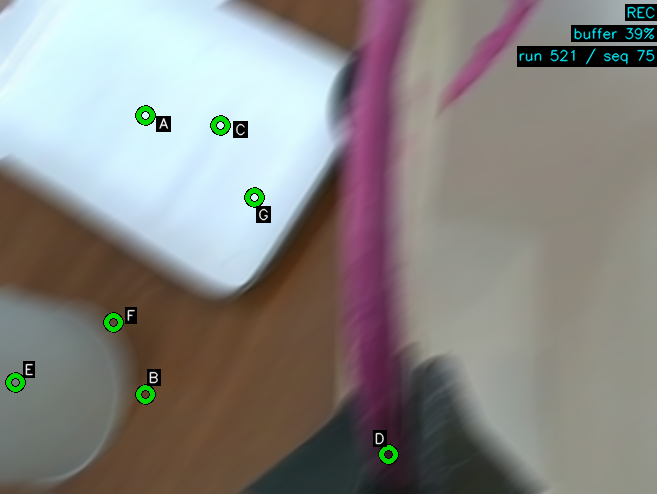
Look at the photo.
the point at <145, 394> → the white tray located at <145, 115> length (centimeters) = 17
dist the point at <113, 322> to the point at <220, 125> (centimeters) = 13
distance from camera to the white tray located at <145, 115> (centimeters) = 49
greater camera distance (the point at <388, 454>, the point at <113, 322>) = point at <113, 322>
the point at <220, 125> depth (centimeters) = 48
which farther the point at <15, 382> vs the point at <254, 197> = point at <254, 197>
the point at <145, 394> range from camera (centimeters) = 48
